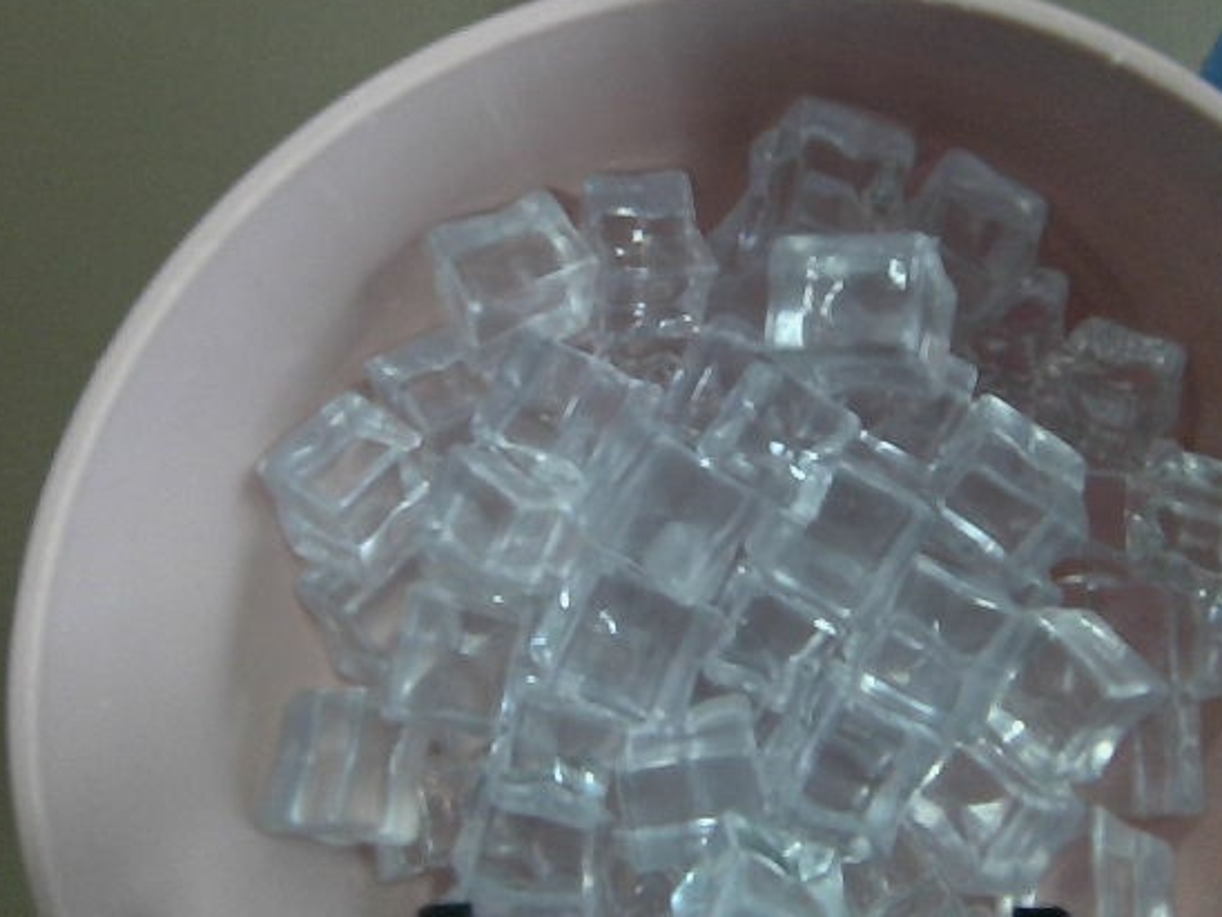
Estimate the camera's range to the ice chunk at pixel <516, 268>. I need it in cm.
17.8

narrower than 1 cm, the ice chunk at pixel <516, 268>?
no

